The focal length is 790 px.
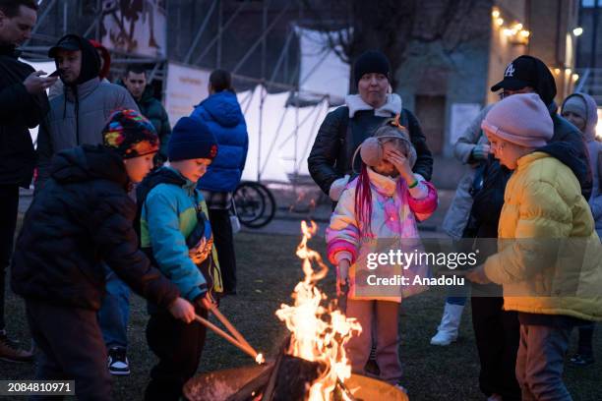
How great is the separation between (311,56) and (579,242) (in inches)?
736

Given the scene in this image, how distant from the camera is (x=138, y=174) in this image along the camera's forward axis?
11.4ft

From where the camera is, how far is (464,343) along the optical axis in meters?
6.12

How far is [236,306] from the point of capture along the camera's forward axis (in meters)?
7.02

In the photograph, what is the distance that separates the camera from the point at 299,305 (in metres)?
4.04

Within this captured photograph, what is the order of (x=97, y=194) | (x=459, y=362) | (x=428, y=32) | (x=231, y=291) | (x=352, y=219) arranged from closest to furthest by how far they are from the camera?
1. (x=97, y=194)
2. (x=352, y=219)
3. (x=459, y=362)
4. (x=231, y=291)
5. (x=428, y=32)

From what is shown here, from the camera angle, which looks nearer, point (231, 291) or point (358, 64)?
point (358, 64)

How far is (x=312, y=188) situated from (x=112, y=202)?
59.9ft

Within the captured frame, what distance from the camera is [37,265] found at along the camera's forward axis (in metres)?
3.22

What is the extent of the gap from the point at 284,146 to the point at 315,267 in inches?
456

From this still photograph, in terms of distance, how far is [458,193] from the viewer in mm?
5809

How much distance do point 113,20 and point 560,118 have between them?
1071 centimetres

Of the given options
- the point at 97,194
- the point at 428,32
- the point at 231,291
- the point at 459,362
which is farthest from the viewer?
the point at 428,32

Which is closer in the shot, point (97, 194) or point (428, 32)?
point (97, 194)

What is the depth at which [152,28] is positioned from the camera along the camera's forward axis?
14.8 metres

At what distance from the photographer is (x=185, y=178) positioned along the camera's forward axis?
384 centimetres

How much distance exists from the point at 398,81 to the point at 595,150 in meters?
17.2

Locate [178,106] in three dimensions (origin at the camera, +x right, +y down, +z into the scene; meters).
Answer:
(-2.08, -1.59, 13.42)

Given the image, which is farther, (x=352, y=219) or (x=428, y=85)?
(x=428, y=85)

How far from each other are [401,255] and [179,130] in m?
1.40

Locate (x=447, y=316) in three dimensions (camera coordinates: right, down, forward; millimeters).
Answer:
(1122, 896, 6078)

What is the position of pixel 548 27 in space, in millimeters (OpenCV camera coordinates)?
(8385, -5885, 26812)

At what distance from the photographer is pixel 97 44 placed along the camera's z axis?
18.1 ft
